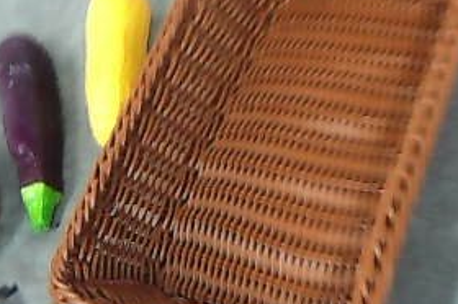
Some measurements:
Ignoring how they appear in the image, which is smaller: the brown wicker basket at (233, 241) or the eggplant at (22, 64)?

The eggplant

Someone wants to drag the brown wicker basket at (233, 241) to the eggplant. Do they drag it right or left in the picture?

Left

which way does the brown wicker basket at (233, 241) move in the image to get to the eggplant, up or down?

Up

